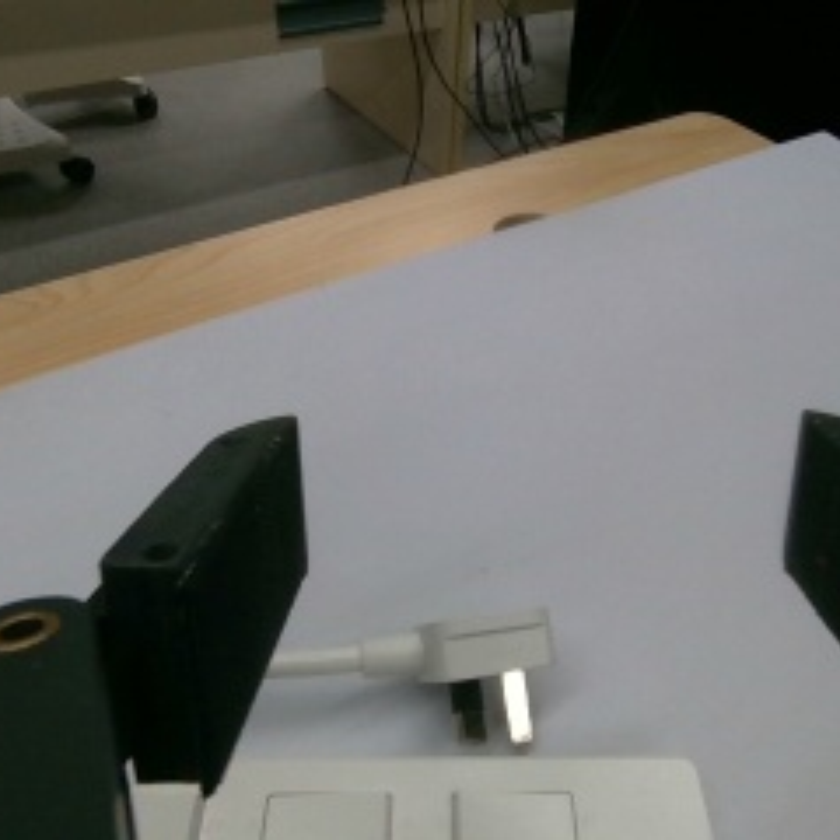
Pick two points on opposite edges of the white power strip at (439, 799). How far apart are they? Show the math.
True span ≈ 11.8 cm
Endpoints: (211, 799), (701, 799)
Span in the image = 701 − 211 = 490 px
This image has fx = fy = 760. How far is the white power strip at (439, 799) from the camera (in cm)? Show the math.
Depth = focal length × true span ÷ span in the image = 760 × 11.8 ÷ 490 = 18.3 cm
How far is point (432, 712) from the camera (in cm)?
22.0
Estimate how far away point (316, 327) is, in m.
0.344
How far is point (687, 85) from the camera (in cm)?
117.7
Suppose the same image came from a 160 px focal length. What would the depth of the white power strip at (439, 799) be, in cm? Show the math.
Depth = focal length × true span ÷ span in the image = 160 × 11.8 ÷ 490 = 3.9 cm
